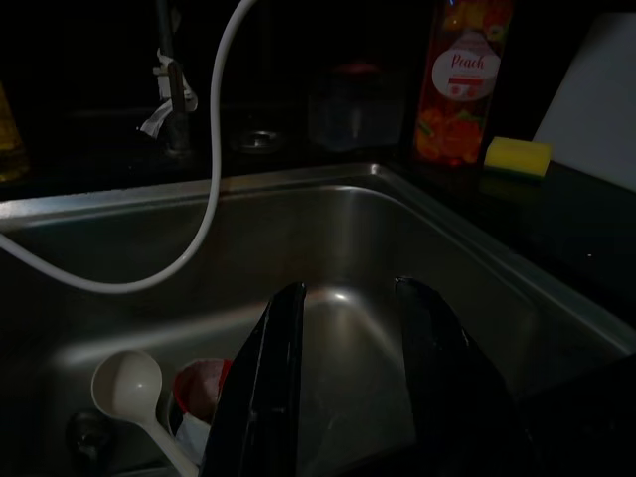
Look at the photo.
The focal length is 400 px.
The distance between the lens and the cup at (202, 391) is 419mm.
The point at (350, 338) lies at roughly 525mm from the camera.
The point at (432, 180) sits 470mm from the camera.
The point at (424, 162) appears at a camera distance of 513mm.
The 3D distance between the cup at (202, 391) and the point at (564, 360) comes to 341mm.
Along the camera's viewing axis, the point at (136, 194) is 449mm out.
